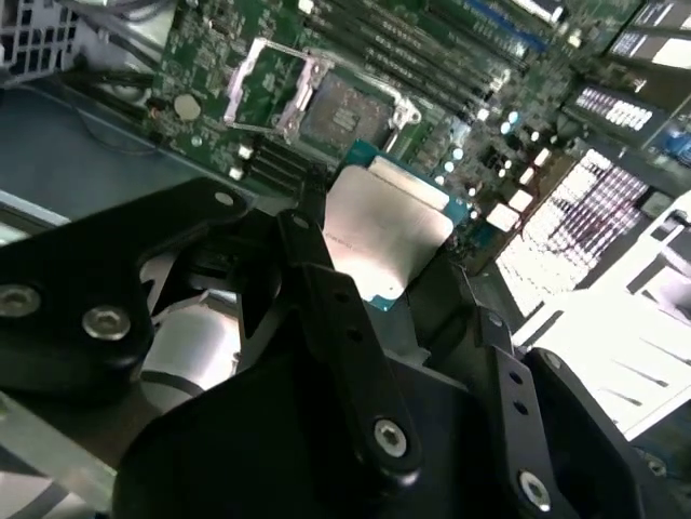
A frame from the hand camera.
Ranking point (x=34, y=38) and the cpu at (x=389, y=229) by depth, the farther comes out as point (x=34, y=38).
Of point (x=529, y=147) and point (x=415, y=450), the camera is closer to point (x=415, y=450).
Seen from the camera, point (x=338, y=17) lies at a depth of 0.30 m.
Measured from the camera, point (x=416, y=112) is 0.33 m away.
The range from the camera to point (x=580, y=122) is 0.32 m.
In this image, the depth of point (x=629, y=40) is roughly 0.31 m.
